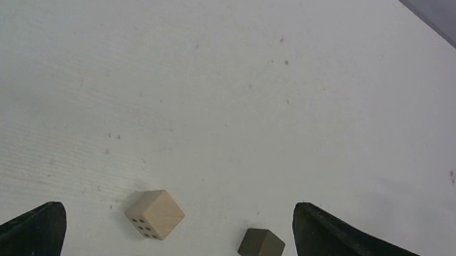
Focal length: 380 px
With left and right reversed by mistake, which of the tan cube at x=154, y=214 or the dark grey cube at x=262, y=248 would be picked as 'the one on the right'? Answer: the tan cube
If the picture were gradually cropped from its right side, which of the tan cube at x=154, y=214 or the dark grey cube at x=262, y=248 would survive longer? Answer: the tan cube
